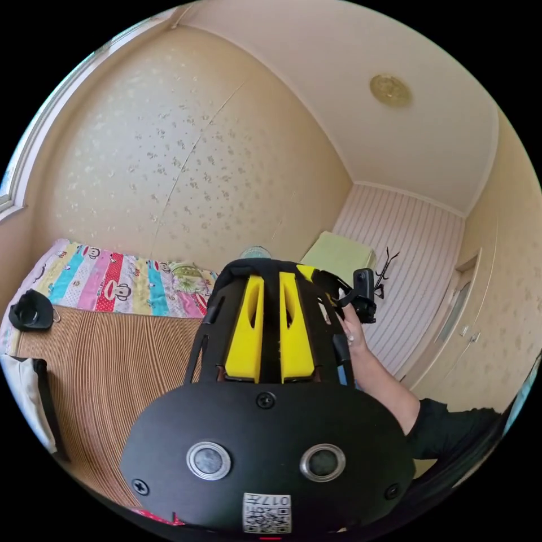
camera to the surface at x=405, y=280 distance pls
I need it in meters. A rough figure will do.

2.1 meters.

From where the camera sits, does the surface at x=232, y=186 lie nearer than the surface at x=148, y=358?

Nope.

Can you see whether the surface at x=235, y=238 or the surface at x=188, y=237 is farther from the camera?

The surface at x=235, y=238.

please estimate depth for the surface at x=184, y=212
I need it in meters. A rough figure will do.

1.4 meters.

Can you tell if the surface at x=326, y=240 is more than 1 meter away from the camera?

Yep.

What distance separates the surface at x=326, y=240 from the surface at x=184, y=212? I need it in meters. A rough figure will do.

2.3 meters.

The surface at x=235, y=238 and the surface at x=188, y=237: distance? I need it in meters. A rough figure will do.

0.6 meters.

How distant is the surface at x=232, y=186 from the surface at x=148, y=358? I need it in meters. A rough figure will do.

1.8 meters.

